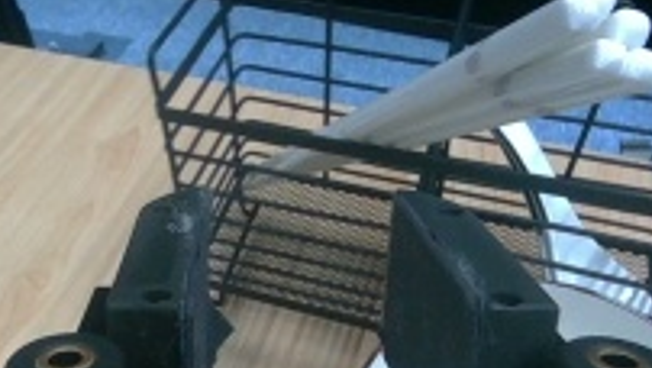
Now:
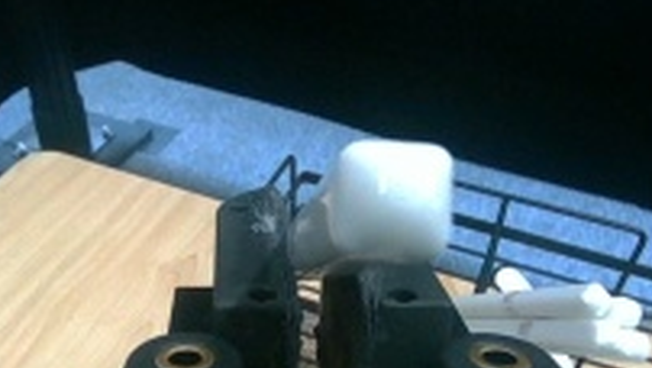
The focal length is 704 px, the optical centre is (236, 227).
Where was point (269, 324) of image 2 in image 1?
on the gripper
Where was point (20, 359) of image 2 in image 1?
out of view
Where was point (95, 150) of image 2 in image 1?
hidden
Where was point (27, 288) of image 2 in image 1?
out of view
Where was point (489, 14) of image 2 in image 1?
out of view
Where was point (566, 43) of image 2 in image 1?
out of view
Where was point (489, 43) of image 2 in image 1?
out of view
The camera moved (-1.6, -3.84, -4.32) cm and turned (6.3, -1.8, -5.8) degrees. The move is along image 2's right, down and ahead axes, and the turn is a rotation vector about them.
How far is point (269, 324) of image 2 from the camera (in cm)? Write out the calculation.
In image 1: it moves with the camera, so can't triangulate
Depth: about 7.9 cm
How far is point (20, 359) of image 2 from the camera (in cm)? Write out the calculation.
In image 1: out of view, so can't triangulate
Depth: about 43.2 cm
